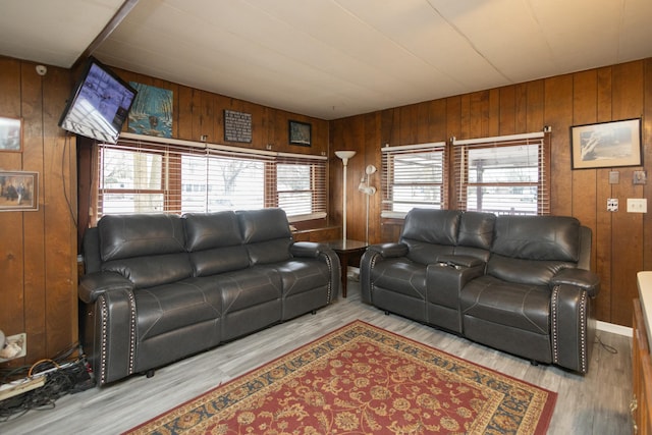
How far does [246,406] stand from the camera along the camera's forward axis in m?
1.99

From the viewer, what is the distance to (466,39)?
252 cm

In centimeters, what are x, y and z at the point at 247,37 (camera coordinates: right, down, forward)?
(-59, -136, 247)

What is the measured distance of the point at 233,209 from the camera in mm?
4082

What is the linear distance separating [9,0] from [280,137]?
310cm

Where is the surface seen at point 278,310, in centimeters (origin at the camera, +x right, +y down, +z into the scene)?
(-44, 87, 308)

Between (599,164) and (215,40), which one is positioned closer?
(215,40)

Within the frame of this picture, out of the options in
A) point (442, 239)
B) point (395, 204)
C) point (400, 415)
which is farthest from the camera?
point (395, 204)

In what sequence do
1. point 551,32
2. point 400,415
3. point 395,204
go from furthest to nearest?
point 395,204 > point 551,32 > point 400,415

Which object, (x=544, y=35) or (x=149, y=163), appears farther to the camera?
(x=149, y=163)

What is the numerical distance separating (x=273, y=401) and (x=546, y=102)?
12.2 feet

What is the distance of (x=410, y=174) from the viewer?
4465mm

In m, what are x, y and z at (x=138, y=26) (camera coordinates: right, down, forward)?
(-1.32, -1.34, 2.31)

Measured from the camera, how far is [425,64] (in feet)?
9.93

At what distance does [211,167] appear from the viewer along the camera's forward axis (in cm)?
385

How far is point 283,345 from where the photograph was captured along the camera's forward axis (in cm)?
278

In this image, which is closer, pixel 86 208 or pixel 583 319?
pixel 583 319

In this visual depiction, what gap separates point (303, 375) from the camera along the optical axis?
2.32 m

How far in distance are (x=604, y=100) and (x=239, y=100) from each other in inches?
150

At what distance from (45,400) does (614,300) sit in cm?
457

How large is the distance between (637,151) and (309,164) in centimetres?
368

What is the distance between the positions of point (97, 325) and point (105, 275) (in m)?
0.45

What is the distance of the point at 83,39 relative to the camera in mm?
2039
